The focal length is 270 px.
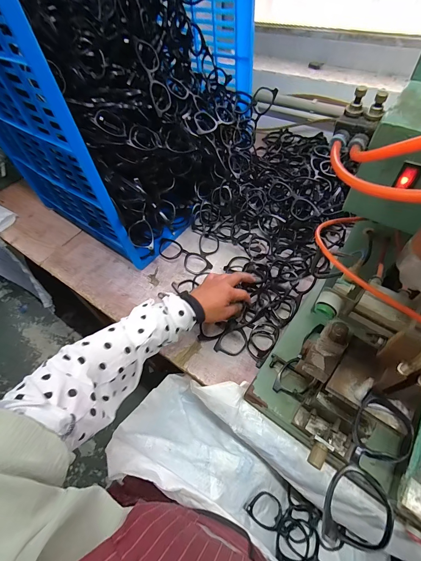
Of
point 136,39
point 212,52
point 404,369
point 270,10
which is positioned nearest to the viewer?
point 404,369

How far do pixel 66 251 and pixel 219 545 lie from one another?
64.5 cm

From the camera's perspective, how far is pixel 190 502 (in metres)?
0.40

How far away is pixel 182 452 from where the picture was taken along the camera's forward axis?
464 millimetres

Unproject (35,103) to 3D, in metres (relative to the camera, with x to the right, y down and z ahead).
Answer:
(-0.250, -0.253, 0.383)

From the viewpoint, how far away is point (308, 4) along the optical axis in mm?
803

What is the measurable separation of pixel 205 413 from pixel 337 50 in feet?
3.29

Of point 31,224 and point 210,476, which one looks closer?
point 210,476

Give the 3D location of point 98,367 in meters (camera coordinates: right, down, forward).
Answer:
(-0.141, 0.109, 0.335)

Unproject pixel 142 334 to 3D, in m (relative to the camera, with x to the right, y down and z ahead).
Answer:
(-0.094, 0.075, 0.373)

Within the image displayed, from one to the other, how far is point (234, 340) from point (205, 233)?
273 millimetres

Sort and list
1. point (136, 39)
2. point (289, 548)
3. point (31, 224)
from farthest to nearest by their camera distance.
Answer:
point (31, 224) > point (136, 39) > point (289, 548)

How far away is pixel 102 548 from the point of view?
199mm

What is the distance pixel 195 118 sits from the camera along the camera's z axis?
1.875ft

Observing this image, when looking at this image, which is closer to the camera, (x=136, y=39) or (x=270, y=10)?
(x=136, y=39)

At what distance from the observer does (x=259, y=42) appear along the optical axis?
2.807 ft

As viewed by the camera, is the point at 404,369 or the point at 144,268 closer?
the point at 404,369

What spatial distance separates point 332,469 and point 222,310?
0.28 meters

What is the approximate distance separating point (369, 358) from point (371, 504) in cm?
23.1

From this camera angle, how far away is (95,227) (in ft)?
1.96

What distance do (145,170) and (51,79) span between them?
0.812 ft

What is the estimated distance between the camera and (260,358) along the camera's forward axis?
48.6 cm

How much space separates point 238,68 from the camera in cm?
61.1
